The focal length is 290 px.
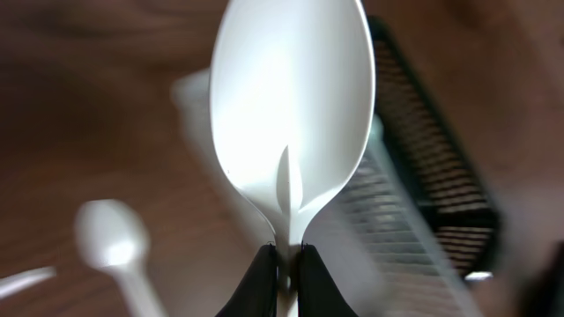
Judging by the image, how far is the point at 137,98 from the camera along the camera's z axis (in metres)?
0.28

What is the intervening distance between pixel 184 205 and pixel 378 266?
0.760ft

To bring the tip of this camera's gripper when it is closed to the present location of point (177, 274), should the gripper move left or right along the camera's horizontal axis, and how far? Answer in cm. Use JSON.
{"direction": "left", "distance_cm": 9.5}

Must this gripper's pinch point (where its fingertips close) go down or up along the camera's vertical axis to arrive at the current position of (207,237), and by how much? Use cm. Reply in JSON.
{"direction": "down", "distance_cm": 4.1}

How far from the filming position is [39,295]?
213mm

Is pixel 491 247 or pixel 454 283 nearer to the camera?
pixel 454 283

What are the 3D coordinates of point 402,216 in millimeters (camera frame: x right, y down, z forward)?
(112, 54, 270)

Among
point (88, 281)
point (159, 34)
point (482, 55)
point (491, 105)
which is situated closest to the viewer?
point (88, 281)

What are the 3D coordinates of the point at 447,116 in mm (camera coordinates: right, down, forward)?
(276, -72, 481)

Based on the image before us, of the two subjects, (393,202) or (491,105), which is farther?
(491,105)

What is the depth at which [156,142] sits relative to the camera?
10.89 inches

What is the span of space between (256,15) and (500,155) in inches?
23.79

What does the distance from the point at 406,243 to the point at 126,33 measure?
356 millimetres

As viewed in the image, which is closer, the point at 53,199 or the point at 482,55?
the point at 53,199

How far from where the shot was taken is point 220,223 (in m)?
0.28

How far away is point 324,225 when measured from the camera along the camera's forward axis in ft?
1.07

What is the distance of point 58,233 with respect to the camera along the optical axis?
22.7 centimetres

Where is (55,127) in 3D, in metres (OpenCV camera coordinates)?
(-0.198, -0.027, 0.245)

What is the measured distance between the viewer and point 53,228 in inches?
8.94

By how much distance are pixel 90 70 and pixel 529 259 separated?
67.9 centimetres

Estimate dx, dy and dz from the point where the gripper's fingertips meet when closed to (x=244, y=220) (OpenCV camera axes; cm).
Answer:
(-4.0, 2.9, 19.8)

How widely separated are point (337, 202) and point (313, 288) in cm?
27.7

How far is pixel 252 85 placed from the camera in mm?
78

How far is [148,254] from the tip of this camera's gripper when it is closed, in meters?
0.20

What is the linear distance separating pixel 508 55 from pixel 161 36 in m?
0.72

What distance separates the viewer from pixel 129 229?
24.3 centimetres

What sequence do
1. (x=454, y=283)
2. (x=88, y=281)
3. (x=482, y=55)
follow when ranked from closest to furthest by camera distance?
(x=88, y=281) < (x=454, y=283) < (x=482, y=55)
